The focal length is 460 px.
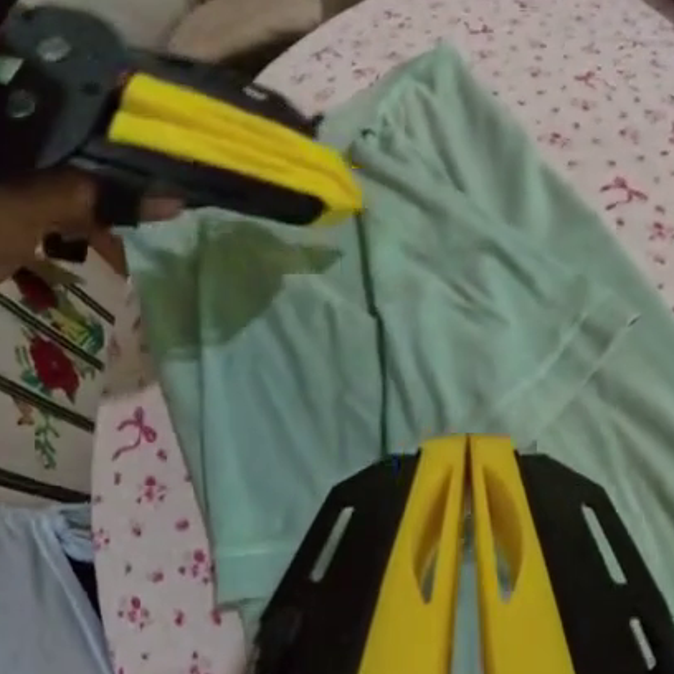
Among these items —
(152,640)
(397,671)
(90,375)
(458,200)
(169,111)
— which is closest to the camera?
(397,671)

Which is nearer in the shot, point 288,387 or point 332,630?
point 332,630

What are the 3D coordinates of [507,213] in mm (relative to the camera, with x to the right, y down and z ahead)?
(95, -75, 258)

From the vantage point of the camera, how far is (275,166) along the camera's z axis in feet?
0.581

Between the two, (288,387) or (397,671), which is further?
(288,387)

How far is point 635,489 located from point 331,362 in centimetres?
15.8

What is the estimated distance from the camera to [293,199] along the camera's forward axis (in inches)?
7.11

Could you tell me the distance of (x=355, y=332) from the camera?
234mm

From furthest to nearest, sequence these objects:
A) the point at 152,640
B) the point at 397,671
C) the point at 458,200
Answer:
the point at 458,200 → the point at 152,640 → the point at 397,671

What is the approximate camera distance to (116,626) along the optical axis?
205 mm

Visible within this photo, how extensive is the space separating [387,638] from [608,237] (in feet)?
0.813

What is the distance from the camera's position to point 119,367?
10.99 inches

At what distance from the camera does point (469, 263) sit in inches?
9.66

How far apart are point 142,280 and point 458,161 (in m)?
0.213

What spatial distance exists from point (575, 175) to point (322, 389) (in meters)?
0.202

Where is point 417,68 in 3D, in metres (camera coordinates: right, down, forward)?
(0.052, -0.221, 0.353)

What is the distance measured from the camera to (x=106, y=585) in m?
0.217

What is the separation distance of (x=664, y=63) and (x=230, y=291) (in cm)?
40.0

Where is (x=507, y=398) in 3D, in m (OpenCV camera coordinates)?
(0.079, 0.027, 0.204)

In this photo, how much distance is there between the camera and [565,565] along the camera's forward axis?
0.219 feet

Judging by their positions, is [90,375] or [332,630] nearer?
[332,630]

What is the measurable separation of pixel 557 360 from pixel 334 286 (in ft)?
0.407

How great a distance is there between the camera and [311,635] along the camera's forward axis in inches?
2.54
